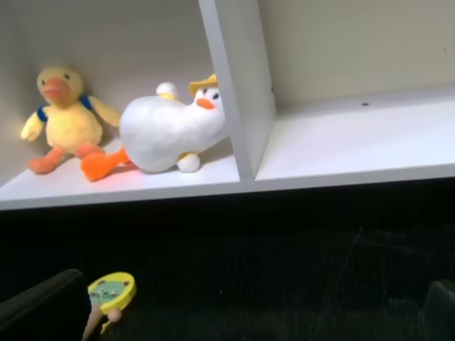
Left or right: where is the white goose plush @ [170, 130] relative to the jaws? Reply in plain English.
With respect to the fingers, the white goose plush @ [170, 130] is located on the left.

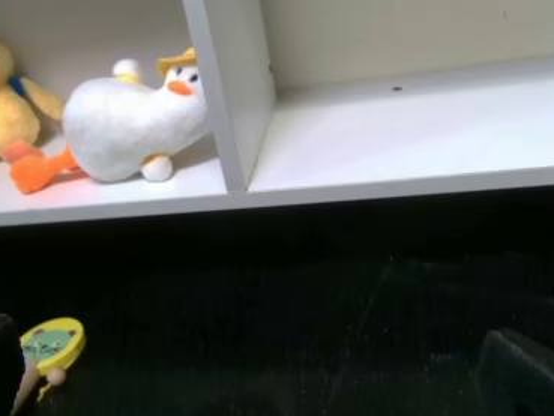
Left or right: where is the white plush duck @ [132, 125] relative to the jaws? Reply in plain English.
With respect to the fingers, the white plush duck @ [132, 125] is located on the left.

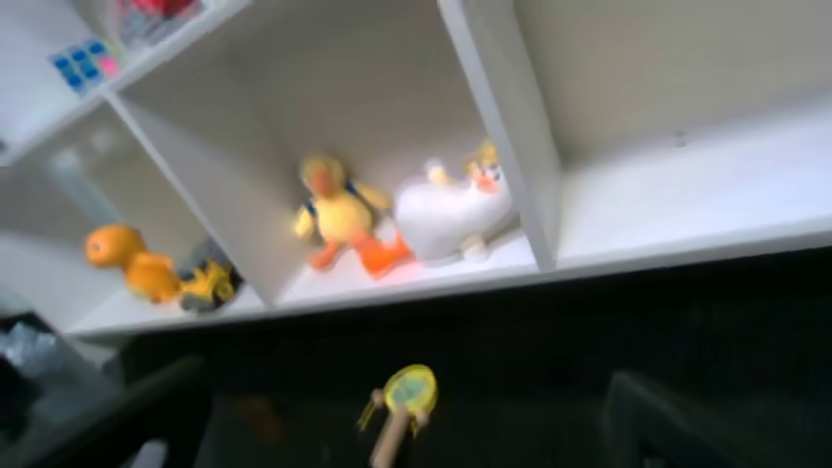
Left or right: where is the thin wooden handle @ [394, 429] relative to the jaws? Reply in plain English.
With respect to the fingers, the thin wooden handle @ [394, 429] is located on the left.

